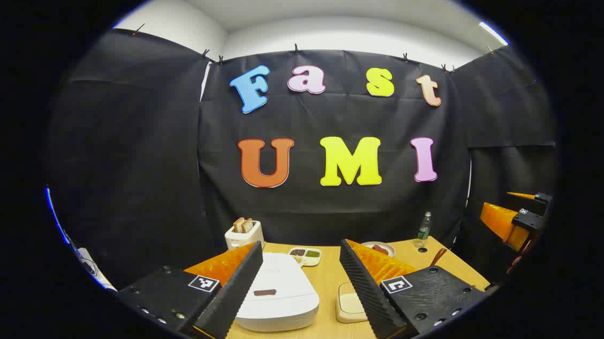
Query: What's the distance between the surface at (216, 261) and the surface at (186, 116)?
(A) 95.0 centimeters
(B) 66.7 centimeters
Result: A
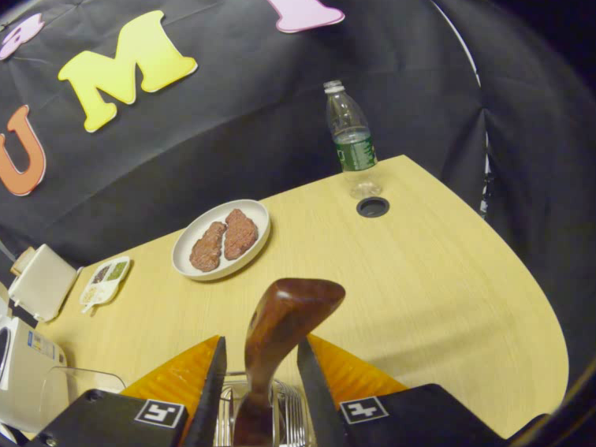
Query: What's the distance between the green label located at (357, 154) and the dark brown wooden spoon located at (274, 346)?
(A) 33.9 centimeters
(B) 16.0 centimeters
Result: A
